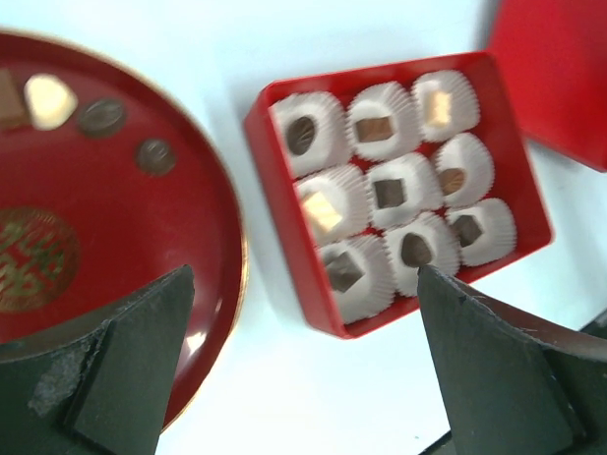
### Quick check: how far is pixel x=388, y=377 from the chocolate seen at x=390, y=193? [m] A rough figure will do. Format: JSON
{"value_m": 0.17}

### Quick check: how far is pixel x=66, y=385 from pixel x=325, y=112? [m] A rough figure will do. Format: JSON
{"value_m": 0.31}

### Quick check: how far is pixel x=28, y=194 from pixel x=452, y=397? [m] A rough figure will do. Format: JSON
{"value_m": 0.29}

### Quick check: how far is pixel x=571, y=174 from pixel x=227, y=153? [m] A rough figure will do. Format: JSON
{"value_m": 0.44}

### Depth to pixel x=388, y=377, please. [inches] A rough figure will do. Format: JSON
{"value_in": 14}

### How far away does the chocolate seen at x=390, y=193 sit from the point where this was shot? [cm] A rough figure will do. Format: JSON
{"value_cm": 36}

